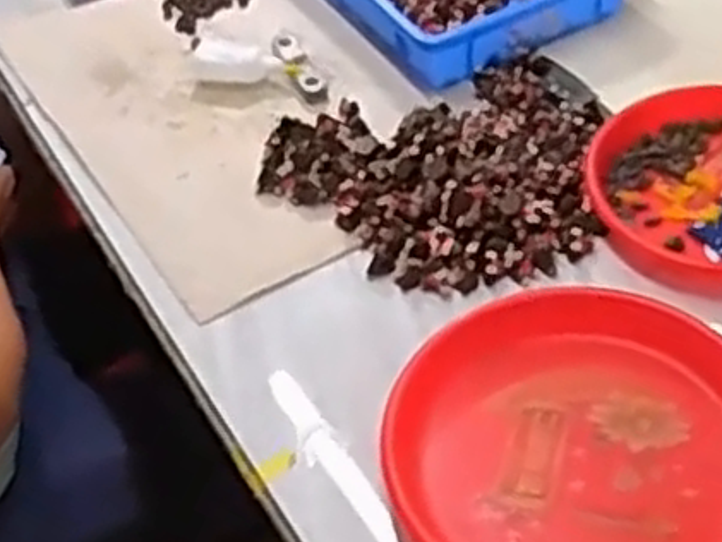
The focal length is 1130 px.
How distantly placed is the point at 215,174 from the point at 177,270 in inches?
4.81

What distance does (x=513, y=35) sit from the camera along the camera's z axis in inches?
39.93

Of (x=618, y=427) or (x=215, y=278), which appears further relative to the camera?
(x=215, y=278)

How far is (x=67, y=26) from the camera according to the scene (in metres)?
1.161

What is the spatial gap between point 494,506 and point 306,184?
0.342 m

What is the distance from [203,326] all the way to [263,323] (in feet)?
0.145

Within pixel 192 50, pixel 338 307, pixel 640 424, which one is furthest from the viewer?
pixel 192 50

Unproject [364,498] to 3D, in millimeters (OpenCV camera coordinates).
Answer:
(2, 143, 711)

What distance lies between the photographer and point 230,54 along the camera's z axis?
1085 millimetres

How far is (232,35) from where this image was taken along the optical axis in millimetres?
1116

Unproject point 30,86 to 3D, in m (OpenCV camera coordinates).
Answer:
(-0.310, -0.173, 1.099)

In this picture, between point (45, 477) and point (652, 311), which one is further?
point (45, 477)

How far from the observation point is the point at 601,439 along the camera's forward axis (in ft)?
2.374

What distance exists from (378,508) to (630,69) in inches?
20.06

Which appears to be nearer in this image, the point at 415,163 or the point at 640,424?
the point at 640,424

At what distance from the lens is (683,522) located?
0.674 metres

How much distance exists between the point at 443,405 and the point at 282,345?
137mm

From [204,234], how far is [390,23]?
27.7 cm

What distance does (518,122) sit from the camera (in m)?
0.938

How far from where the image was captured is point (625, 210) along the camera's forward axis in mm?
873

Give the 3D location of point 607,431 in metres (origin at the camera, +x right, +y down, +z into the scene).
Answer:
(0.161, 0.105, 0.727)

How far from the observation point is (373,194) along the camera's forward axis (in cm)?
89.4

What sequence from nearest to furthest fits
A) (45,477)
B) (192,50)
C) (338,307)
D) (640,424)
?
(640,424), (338,307), (45,477), (192,50)
